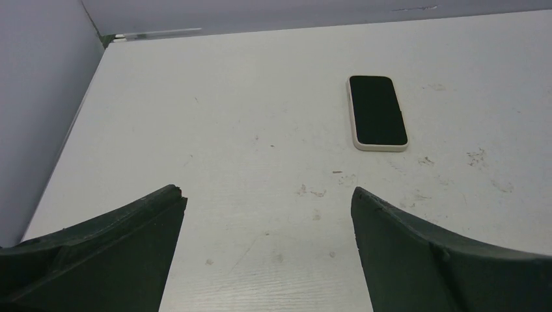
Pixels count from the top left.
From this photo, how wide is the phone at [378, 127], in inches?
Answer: roughly 3.0 in
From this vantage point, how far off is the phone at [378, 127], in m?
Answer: Depth: 0.400 m.
